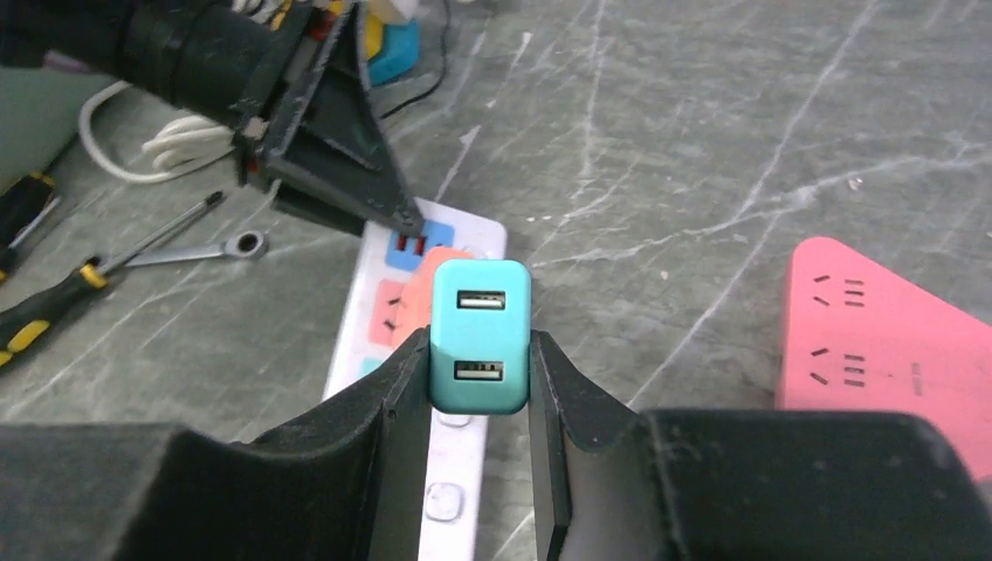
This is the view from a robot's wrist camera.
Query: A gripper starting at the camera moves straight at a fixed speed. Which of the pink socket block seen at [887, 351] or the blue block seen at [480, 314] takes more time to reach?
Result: the pink socket block
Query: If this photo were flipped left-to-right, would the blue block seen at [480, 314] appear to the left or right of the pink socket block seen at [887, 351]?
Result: right
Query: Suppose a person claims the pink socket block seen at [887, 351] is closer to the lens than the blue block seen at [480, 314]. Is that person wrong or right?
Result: wrong
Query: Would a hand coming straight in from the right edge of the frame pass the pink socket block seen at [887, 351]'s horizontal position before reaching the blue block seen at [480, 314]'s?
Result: yes
